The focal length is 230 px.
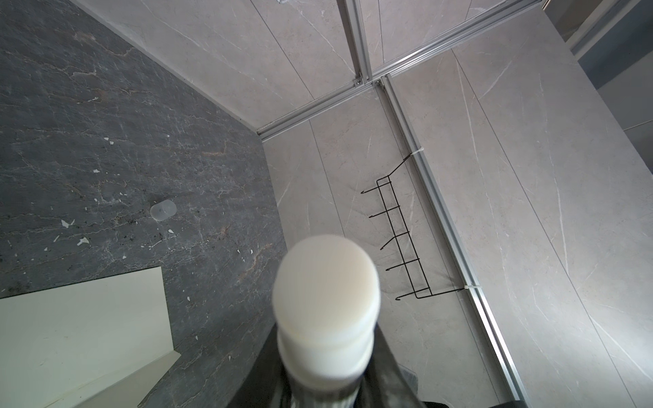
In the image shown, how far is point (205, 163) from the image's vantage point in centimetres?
50.6

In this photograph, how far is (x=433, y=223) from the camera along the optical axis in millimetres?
662

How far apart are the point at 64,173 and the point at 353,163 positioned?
2.109 feet

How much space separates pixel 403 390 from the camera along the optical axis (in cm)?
6.4

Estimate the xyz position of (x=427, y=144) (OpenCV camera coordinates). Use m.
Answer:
(0.311, -0.141, 0.704)

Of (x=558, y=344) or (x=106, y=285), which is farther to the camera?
(x=558, y=344)

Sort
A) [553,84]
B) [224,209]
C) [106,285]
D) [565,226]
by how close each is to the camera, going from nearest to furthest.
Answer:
1. [106,285]
2. [224,209]
3. [565,226]
4. [553,84]

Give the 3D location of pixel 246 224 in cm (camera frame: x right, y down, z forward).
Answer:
(-19.9, 7.3, 56.8)

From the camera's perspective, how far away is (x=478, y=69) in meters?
0.692

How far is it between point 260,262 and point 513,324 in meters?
0.648

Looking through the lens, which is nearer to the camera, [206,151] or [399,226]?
[206,151]

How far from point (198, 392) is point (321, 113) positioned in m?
0.755

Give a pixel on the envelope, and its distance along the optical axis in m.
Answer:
(81, 328), 0.240 m

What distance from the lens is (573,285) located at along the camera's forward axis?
0.545m

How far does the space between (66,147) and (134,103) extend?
0.462 feet

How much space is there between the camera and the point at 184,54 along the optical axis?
0.507 m

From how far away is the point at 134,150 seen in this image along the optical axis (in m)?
0.362

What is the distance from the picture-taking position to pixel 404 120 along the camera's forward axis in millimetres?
708
